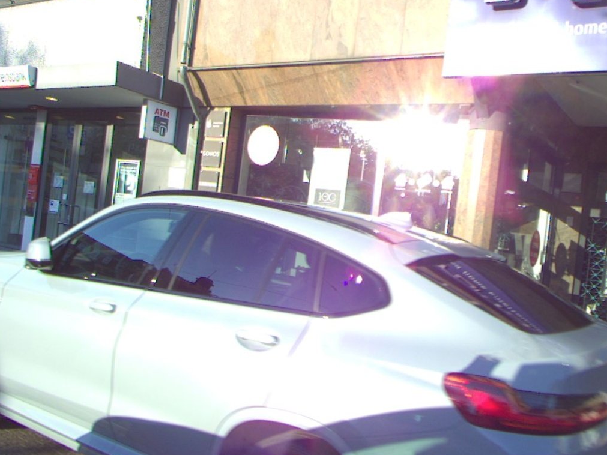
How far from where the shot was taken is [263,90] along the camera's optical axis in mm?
8822

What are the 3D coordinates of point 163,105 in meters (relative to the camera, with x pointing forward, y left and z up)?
(9.95, 2.24, 1.89)

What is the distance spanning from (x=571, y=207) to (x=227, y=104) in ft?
19.7

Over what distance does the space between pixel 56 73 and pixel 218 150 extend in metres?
2.81

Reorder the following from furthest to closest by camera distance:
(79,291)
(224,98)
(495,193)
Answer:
(224,98) → (495,193) → (79,291)

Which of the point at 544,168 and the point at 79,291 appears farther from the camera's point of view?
the point at 544,168

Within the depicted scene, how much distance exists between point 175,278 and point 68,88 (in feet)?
26.0

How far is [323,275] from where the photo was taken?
2.46 meters

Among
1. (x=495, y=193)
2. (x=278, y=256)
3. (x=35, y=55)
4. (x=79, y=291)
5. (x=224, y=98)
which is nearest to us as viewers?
(x=278, y=256)

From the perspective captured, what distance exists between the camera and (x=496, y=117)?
22.8ft

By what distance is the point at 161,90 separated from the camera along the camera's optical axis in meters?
9.71

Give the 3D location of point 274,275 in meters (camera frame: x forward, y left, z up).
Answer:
(2.64, 0.12, -0.20)

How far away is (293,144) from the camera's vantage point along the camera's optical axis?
11.7 metres

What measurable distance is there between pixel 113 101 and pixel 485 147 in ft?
21.3

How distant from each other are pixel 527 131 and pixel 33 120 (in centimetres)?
1131

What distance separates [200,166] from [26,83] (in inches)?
125

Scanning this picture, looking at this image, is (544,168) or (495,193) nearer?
(495,193)

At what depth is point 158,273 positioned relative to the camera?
376 centimetres

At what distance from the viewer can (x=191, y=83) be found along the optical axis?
957cm

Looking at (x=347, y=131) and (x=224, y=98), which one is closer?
(x=224, y=98)

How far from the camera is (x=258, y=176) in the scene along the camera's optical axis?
34.0 ft

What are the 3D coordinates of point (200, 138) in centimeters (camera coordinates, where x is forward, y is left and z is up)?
(980, 163, 137)

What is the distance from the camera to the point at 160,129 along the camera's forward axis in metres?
9.92
